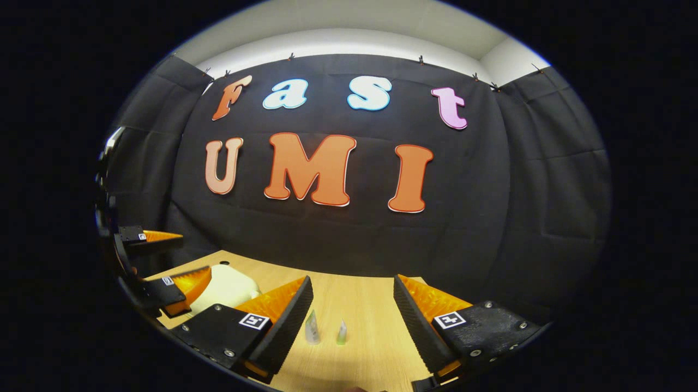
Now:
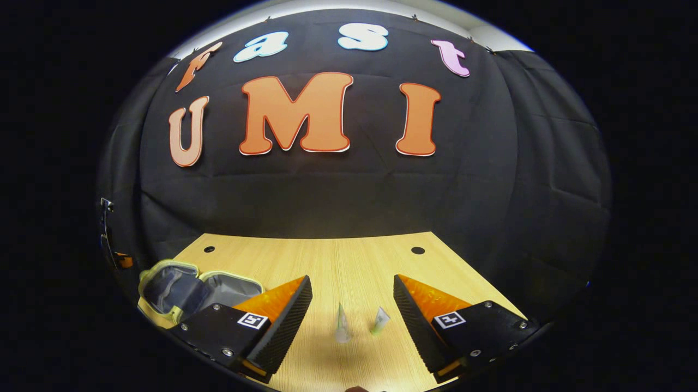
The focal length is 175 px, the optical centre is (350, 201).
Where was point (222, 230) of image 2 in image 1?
[238, 251]
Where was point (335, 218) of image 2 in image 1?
[333, 257]
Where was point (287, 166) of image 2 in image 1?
[299, 211]
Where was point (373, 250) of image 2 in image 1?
[361, 287]
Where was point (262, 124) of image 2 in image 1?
[283, 175]
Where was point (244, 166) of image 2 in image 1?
[266, 205]
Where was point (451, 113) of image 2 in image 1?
[443, 170]
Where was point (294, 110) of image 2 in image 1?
[308, 167]
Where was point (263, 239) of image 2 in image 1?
[271, 265]
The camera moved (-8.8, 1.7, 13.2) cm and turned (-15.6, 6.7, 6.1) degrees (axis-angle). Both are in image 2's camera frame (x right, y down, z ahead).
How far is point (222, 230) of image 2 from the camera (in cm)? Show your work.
Same point in image 1: (238, 251)
Lens distortion: too large to triangulate
Estimated depth ≈ 59.9 cm
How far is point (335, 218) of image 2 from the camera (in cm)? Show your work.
Same point in image 1: (333, 257)
Lens distortion: too large to triangulate
Estimated depth ≈ 63.5 cm
